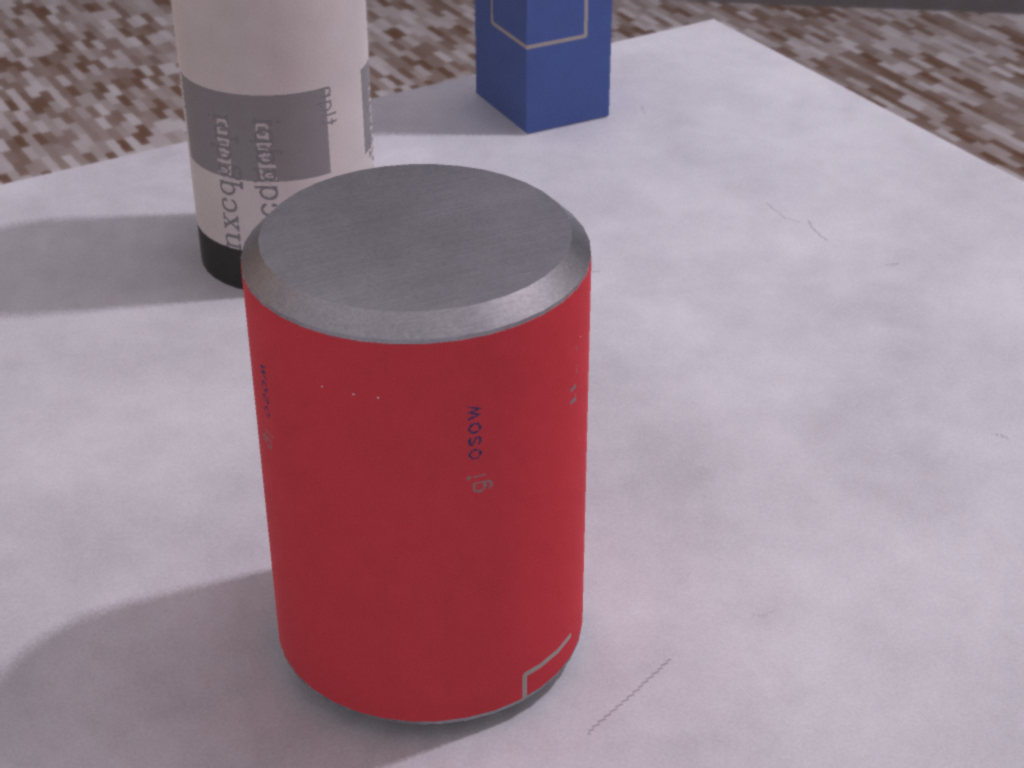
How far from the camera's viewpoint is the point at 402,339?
1.084ft

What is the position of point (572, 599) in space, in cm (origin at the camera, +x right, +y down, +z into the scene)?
(1.4, 5.0, 39.5)

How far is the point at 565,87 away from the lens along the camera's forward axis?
0.658 meters

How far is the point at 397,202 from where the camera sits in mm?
371

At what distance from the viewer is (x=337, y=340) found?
334 millimetres

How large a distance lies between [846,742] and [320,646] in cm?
12.1

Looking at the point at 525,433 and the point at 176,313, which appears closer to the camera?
the point at 525,433

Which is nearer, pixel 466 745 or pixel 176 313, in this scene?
pixel 466 745

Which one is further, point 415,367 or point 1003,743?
point 1003,743

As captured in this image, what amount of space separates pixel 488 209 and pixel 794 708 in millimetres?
136

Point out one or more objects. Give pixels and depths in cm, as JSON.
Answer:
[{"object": "can", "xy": [422, 436], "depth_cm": 34.3}]

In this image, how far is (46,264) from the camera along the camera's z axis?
0.575 metres

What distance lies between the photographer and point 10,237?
59.2cm

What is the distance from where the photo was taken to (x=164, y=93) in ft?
9.032

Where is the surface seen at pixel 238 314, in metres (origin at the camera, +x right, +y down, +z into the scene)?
(-0.088, -0.022, 0.547)

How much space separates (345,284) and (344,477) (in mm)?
41

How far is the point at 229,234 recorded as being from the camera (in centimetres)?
55.1
